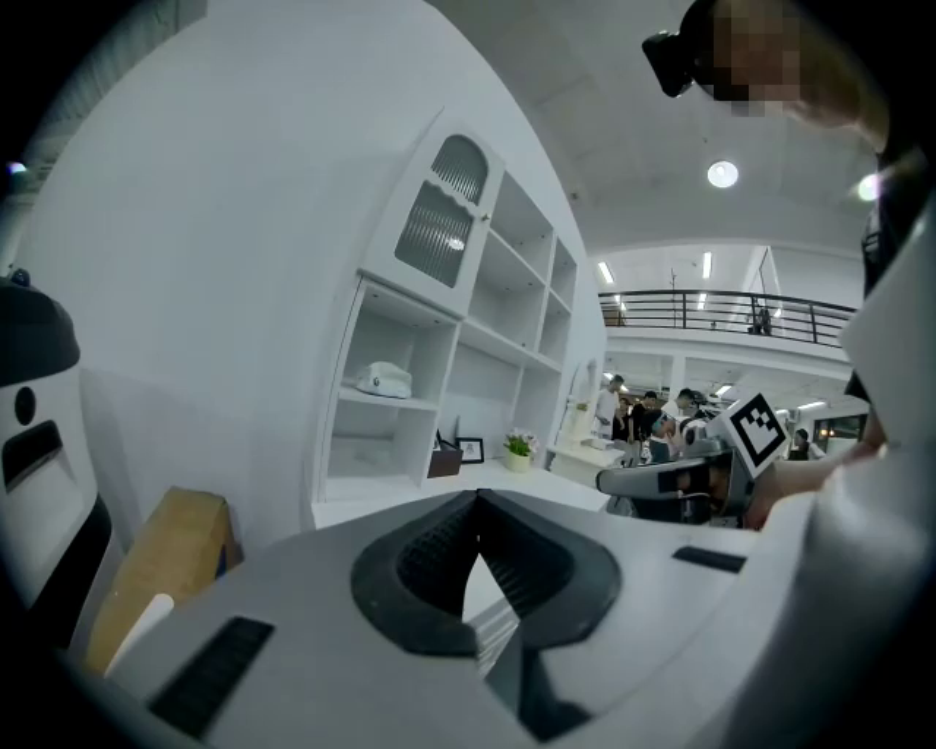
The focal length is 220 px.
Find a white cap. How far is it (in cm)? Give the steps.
Pixel: (385, 381)
Opposite edges: (382, 396), (387, 361)
Apparent size = √((387 - 382)² + (396 - 361)²) = 35 px
Physical size ≈ 8.4 cm
Distance = focal length · physical size / apparent size = 220 · 8.4 / 35 = 52.8 cm
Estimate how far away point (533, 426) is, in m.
1.126
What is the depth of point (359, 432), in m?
0.666
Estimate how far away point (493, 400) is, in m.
1.093
